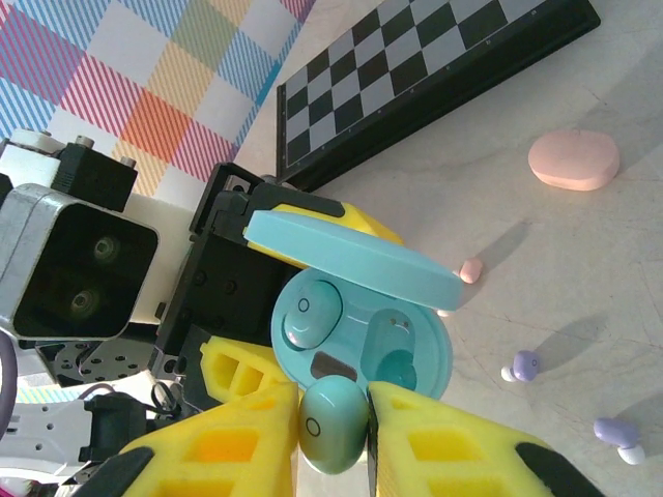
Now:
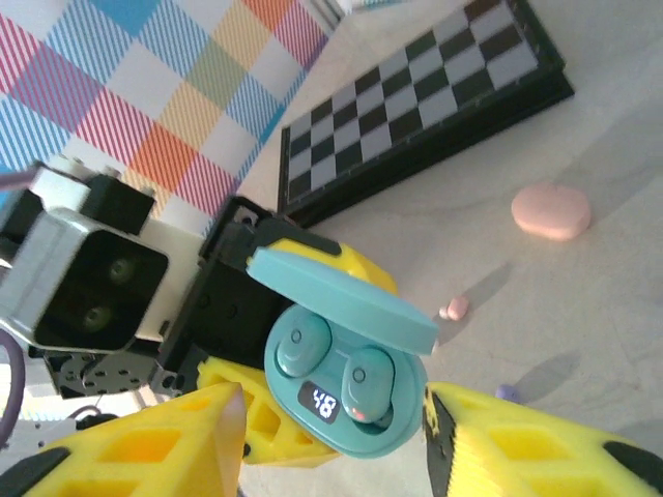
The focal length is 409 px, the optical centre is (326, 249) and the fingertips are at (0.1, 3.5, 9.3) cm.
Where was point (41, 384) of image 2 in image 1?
[37, 374]
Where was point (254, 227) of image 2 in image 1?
[247, 194]
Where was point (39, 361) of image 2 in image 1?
[31, 352]
